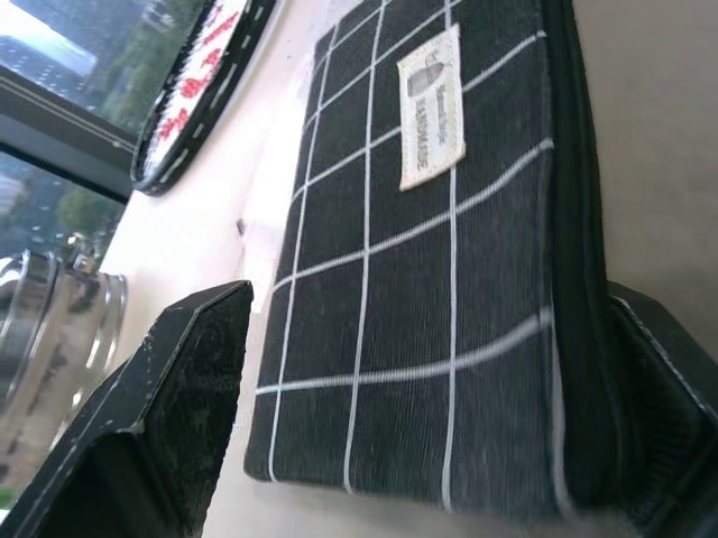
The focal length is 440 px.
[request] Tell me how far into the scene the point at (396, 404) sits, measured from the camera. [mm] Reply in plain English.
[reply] The distance between the lens and the point at (396, 404) is 107 millimeters.
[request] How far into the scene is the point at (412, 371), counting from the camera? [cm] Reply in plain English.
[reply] The distance between the lens and the point at (412, 371) is 10.6 centimeters.
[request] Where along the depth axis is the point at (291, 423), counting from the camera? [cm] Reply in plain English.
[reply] Along the camera's viewing axis, the point at (291, 423) is 13.6 centimeters out.
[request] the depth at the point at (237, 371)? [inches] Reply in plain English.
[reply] The point at (237, 371) has a depth from the camera of 3.4 inches.
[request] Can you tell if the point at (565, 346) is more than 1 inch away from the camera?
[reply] yep
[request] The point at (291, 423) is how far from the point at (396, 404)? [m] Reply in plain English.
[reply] Between the point at (396, 404) and the point at (291, 423), the distance is 0.045 meters.
